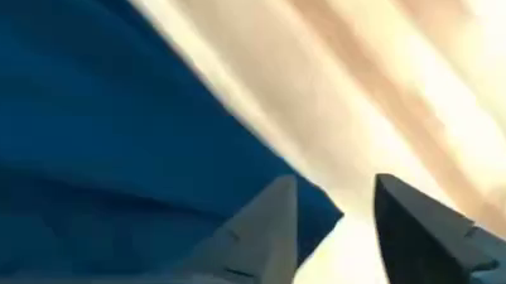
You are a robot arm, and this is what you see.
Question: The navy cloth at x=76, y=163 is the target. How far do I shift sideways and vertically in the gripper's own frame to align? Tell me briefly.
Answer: Shift 105 millimetres to the left and 21 millimetres down.

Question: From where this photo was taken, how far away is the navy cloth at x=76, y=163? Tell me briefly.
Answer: 173 millimetres from the camera.

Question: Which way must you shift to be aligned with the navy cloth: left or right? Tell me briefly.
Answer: Going by the photo, left.

